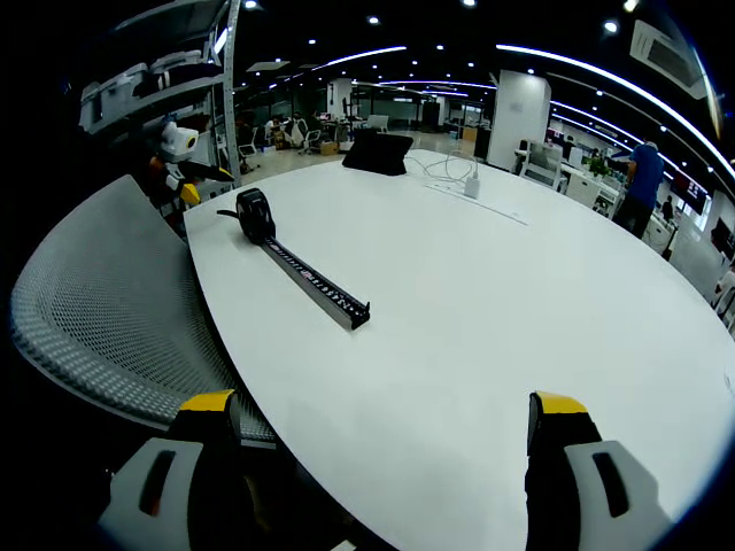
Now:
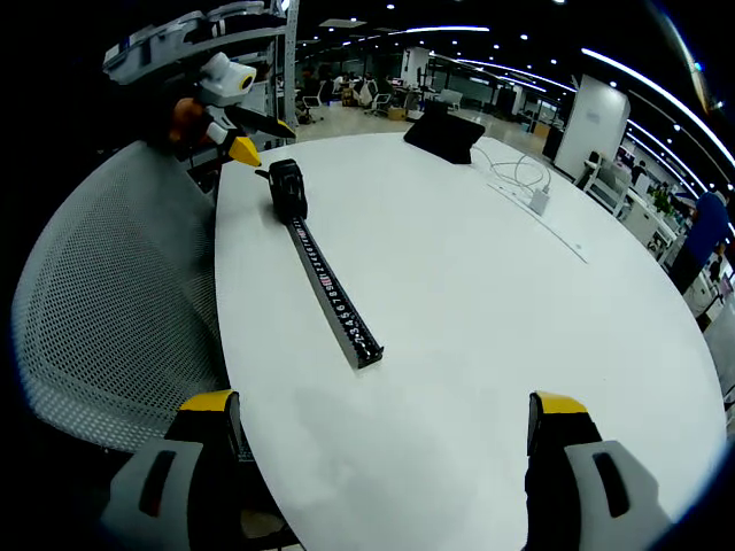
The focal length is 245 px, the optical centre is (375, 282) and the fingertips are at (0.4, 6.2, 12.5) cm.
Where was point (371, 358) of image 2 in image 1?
[361, 318]
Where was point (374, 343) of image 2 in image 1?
[360, 305]
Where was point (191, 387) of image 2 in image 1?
[201, 366]
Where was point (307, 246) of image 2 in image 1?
[282, 255]
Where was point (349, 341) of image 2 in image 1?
[339, 309]
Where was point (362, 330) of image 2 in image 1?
[347, 299]
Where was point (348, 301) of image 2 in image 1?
[330, 282]
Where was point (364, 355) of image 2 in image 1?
[355, 316]
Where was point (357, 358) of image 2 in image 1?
[350, 321]
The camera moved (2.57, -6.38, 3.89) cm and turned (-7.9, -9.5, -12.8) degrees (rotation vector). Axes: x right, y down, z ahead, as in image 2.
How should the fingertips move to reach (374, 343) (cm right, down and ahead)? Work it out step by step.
In image 1: (360, 305)
Lens distortion: small
Without the rotation = (360, 305) rotated by (7.9, 9.5, 12.8) degrees = (399, 272)
Shift in y = 272 - 343 = -71 px
Pixels from centre = 272 - 282 = -10 px
Depth = (focal length * move down - pixels from centre * move ahead) / shift = (245 * (-6.38) - (-10) * 3.89) / (-71) = (-1563.1 - (-38.9)) / (-71) = -1524.2 / (-71) = 21.5 cm
Right of the camera ~ -0.1 cm
Down from the camera ~ 5.5 cm
Offset = (right, down, depth) - fingertips = (-0.1, 5.5, 21.5) - (0.4, 6.2, 12.5) = (-0.5, -0.7, 9.0) cm
If I closed now, would that point be between the fingertips? no
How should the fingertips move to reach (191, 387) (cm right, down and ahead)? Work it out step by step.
In image 1: (201, 366)
Lens distortion: too large to triangulate
Estimated depth ~ 16.1 cm
Right of the camera ~ -16.9 cm
Down from the camera ~ 9.6 cm
Offset = (right, down, depth) - fingertips = (-16.9, 9.6, 16.1) - (0.4, 6.2, 12.5) = (-17.3, 3.4, 3.6) cm
If I closed now, would that point be between the fingertips? no
